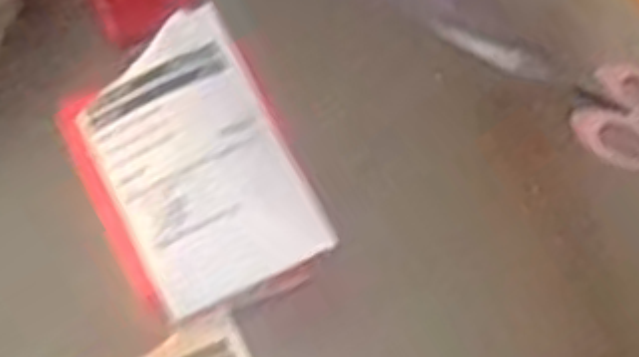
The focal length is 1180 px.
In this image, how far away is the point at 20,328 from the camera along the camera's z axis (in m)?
0.677

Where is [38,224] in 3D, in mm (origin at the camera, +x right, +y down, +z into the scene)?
(-163, 27, 679)

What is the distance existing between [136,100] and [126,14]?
0.125 meters

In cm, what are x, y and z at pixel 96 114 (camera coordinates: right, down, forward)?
(-9.9, -2.8, 52.1)

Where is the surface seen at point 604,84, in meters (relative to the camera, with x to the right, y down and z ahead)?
(0.152, -0.050, 0.634)

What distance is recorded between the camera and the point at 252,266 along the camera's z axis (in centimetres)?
49.9

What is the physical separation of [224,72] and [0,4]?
0.128 metres

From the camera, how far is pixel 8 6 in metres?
0.577

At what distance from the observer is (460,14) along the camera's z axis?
669mm

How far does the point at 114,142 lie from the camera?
20.40 inches

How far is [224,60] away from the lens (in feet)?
1.725

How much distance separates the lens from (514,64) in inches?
26.02

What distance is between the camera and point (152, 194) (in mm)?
510

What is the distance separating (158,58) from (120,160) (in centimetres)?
4.9

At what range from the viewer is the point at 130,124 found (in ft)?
1.708
